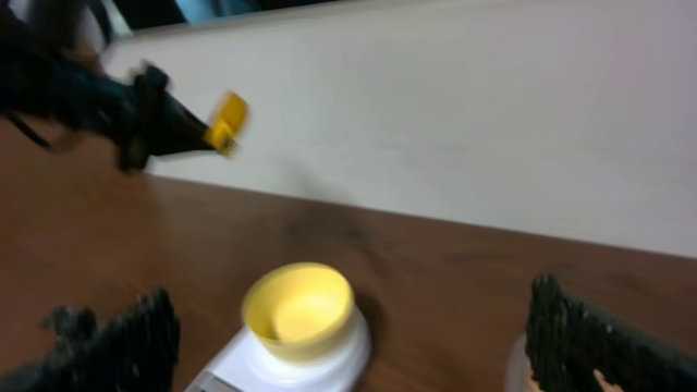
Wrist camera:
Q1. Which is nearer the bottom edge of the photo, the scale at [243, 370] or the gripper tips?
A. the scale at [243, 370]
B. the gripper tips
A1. A. the scale at [243, 370]

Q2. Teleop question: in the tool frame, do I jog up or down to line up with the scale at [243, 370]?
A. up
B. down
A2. B. down

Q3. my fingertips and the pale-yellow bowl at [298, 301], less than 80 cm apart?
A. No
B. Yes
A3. B. Yes

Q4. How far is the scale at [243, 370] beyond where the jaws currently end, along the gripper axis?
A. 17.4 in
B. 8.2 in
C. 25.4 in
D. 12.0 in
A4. B. 8.2 in

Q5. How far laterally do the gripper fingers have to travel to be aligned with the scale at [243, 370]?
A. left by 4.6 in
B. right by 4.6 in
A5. A. left by 4.6 in

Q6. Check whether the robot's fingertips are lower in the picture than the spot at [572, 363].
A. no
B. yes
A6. A. no

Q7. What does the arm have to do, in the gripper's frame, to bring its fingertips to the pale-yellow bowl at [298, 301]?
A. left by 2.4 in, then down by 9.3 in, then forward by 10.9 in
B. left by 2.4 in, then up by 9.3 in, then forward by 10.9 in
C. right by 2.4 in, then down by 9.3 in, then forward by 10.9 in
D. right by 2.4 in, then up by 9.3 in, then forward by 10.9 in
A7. A. left by 2.4 in, then down by 9.3 in, then forward by 10.9 in

